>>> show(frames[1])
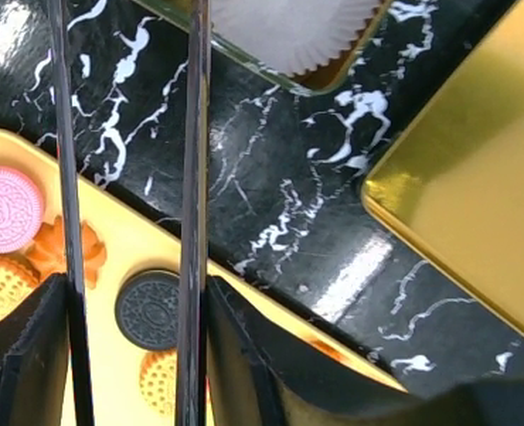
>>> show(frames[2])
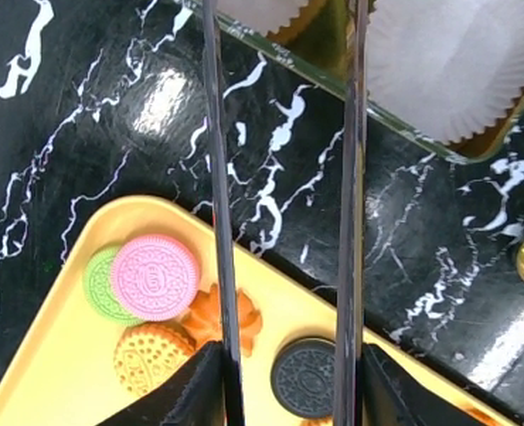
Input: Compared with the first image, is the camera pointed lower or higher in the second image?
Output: higher
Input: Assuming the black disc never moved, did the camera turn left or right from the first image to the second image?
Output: left
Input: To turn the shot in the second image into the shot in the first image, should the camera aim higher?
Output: no
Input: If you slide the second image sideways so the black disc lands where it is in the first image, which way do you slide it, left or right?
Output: left
